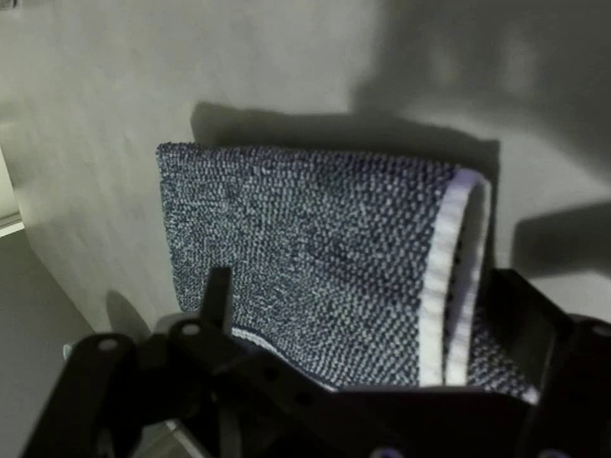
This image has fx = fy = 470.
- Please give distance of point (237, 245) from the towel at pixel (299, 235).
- 5.0 cm.
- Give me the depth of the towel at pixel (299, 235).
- 21.2 cm.
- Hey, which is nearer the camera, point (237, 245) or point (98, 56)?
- Point (237, 245).
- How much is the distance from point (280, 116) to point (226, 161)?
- 3.6 cm.
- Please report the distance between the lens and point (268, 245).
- 23.1 cm.
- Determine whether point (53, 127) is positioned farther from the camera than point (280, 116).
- Yes.
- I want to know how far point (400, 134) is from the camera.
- 19.6 cm.
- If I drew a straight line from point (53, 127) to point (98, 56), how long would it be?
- 18.6 cm.
